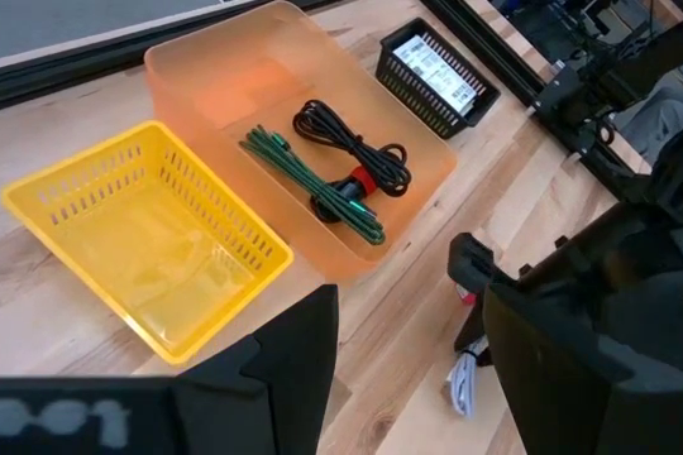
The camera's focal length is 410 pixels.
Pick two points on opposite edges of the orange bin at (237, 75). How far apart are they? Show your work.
Real size ≈ 26.9 cm
Edges: (194, 33), (405, 229)
Size in pixels = √((405 - 194)² + (229 - 33)²) = 288 px
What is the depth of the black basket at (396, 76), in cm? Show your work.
Real size ≈ 15.6 cm
Edges: (386, 36), (477, 121)
Size in pixels = √((477 - 386)² + (121 - 36)²) = 125 px
Depth = focal length × real size / size in pixels = 410 × 15.6 / 125 = 51.2 cm
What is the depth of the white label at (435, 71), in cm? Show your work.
Real size ≈ 12.1 cm
Edges: (405, 43), (471, 105)
Size in pixels = √((471 - 405)² + (105 - 43)²) = 91 px
Depth = focal length × real size / size in pixels = 410 × 12.1 / 91 = 54.5 cm
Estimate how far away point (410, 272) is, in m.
0.426
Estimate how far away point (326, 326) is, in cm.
8.9
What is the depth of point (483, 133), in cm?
59.9
